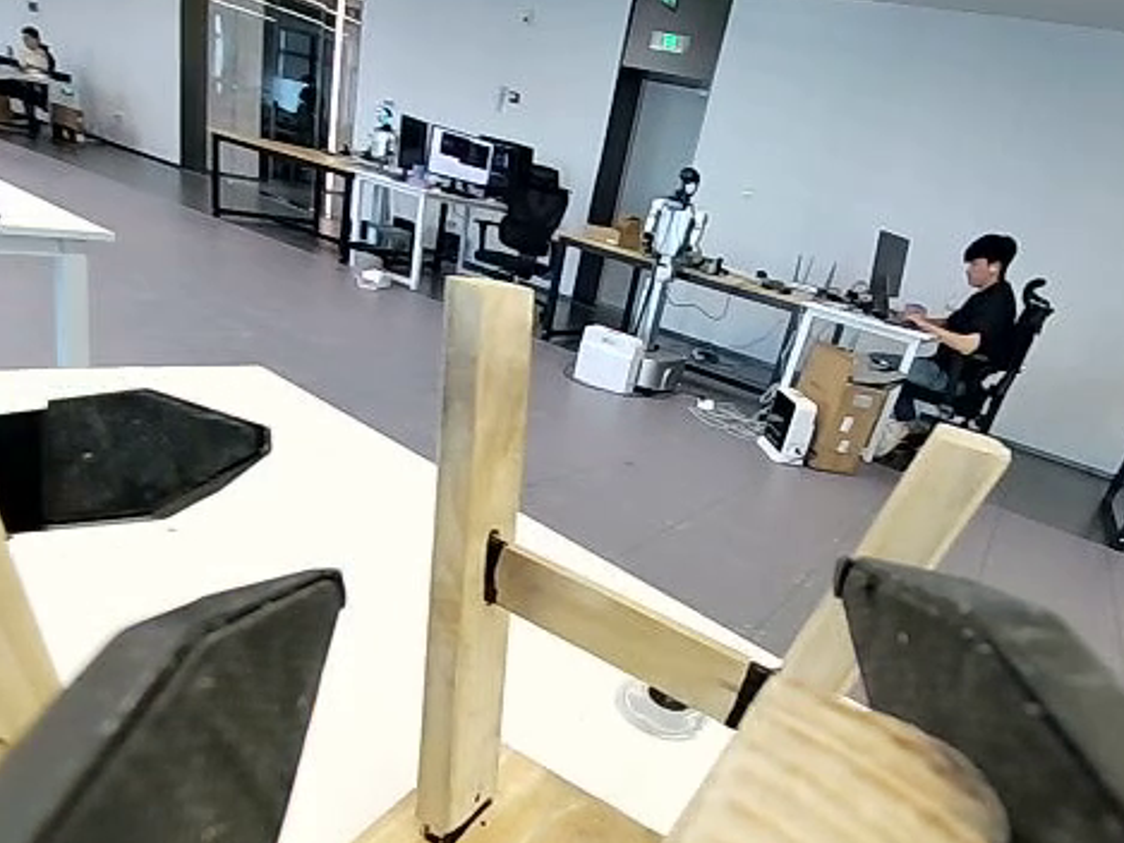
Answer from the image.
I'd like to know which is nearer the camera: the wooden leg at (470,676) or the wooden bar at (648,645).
wooden bar
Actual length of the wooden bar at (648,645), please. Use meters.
0.085
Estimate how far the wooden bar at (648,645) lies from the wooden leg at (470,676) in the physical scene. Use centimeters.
7.1
